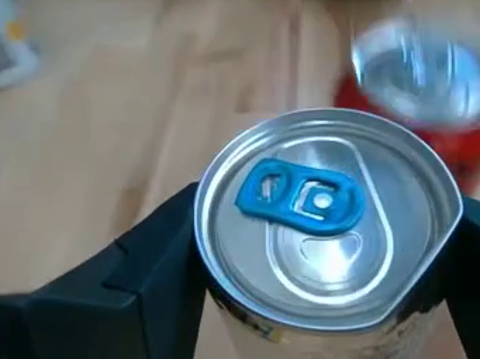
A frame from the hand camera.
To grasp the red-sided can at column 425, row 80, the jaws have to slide right.
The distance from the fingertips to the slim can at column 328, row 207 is 1.8 cm.
